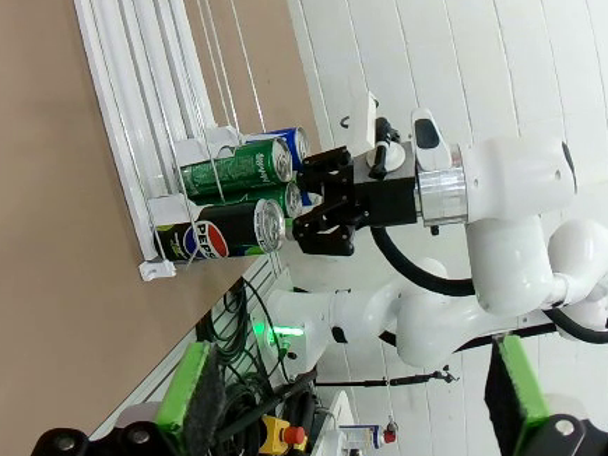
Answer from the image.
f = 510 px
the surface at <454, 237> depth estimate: 2101 millimetres
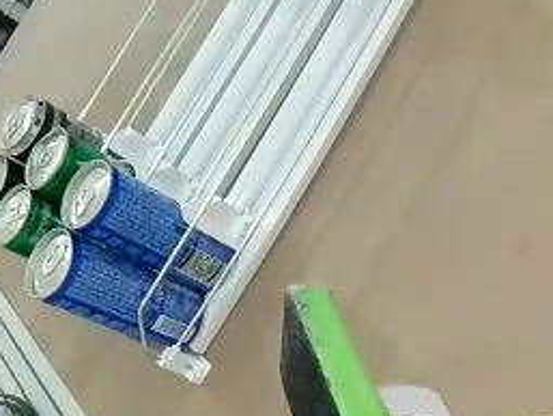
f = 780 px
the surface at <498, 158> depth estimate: 496 millimetres
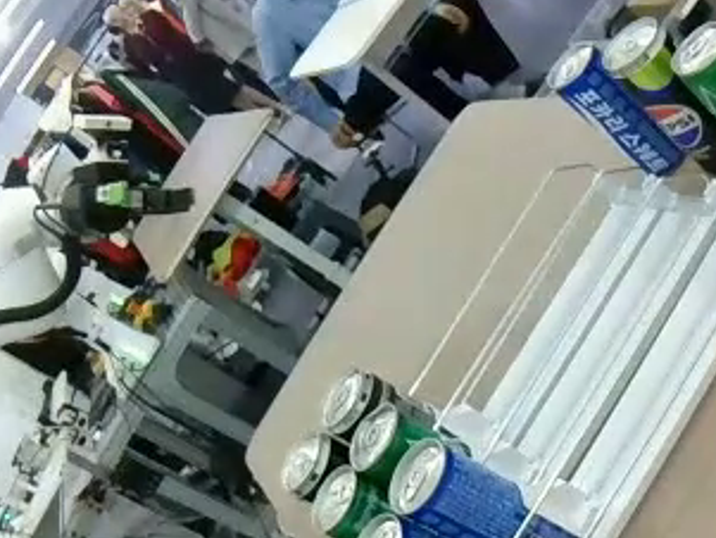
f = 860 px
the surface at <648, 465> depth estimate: 547 millimetres
